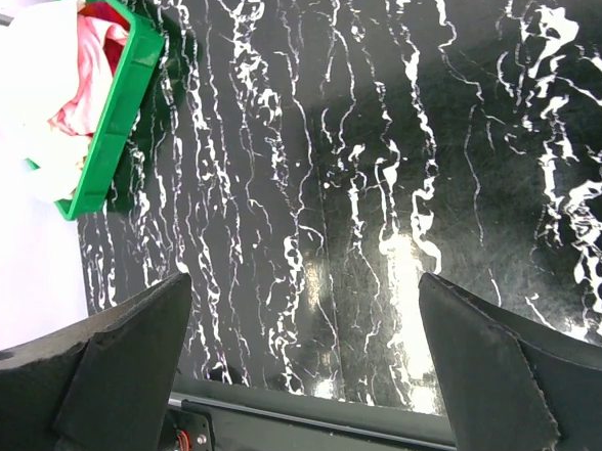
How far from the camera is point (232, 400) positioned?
587 millimetres

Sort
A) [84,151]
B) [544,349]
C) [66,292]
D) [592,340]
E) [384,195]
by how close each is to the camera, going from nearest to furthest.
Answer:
[544,349] → [592,340] → [384,195] → [84,151] → [66,292]

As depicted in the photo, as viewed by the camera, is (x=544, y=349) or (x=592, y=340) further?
(x=592, y=340)

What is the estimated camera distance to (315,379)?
0.49 m

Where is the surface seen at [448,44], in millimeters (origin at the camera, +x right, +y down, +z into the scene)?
(142, -174, 381)

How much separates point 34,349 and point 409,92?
398 millimetres

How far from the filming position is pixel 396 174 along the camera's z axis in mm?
419

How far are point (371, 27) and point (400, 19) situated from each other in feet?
0.11

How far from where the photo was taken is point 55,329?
0.81 metres

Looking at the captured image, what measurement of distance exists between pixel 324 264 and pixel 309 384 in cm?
15.5

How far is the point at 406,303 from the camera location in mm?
419

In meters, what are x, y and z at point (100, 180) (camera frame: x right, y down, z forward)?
(-0.349, -0.078, 0.703)

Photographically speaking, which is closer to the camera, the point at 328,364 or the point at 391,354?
the point at 391,354

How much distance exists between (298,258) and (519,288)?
9.71 inches

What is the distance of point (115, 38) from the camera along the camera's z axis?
0.62 metres

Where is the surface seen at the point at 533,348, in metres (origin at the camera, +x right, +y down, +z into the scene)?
(0.046, 0.024, 0.078)

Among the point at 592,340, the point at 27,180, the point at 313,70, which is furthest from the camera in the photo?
the point at 27,180

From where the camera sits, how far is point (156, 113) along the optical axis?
2.123 ft

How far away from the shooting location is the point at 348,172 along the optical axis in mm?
451

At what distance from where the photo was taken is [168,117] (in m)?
0.63

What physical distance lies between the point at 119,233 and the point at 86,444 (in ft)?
2.32

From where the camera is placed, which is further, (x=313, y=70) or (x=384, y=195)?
(x=313, y=70)

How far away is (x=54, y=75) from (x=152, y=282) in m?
0.36
